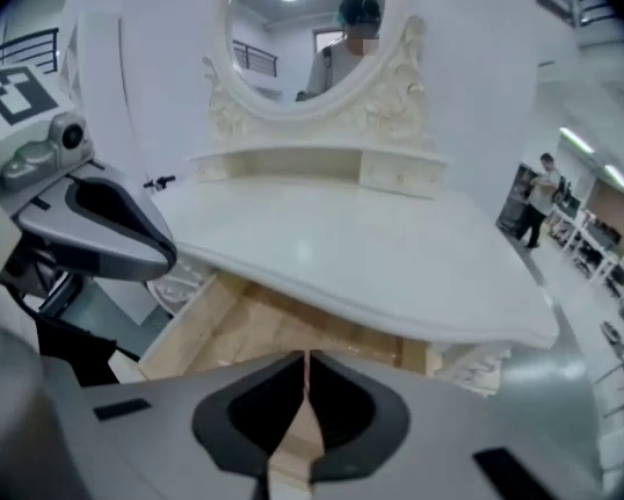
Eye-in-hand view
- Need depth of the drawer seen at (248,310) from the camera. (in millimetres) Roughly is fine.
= 291
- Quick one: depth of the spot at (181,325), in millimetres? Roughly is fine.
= 189
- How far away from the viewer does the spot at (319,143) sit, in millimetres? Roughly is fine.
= 348
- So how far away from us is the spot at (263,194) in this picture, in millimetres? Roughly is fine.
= 354
